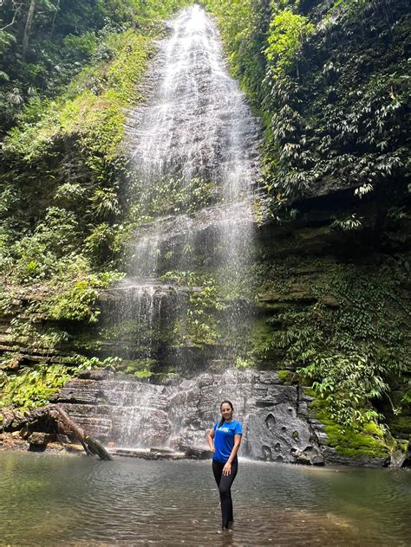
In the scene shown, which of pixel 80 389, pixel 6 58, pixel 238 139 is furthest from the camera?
pixel 6 58

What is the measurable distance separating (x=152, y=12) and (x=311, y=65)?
21185 mm

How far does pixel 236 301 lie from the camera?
11.7 m

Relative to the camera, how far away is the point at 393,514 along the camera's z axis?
12.9 feet

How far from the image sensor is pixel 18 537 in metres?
2.84

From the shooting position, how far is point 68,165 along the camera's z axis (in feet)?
51.9

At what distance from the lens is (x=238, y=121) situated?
16281mm

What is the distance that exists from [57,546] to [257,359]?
8.42m

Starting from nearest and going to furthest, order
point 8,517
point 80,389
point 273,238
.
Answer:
point 8,517 → point 80,389 → point 273,238

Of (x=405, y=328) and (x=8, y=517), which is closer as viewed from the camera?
(x=8, y=517)

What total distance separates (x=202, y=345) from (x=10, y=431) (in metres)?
5.19

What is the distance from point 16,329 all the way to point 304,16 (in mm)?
15303

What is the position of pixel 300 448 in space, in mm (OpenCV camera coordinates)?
(1981, 3664, 7789)

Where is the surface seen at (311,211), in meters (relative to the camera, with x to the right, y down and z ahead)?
(3.34, -1.95, 11.73)

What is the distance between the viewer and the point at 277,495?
4.73 meters

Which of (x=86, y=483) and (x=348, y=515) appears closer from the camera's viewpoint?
(x=348, y=515)

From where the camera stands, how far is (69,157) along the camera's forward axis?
1605 centimetres

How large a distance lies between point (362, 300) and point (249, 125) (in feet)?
29.8

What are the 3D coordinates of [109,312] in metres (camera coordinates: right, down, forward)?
(-2.95, 1.19, 11.51)

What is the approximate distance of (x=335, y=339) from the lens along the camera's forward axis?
10281 mm

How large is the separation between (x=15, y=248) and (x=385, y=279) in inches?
516

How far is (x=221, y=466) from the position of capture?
362 cm

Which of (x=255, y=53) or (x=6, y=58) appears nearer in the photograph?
(x=255, y=53)
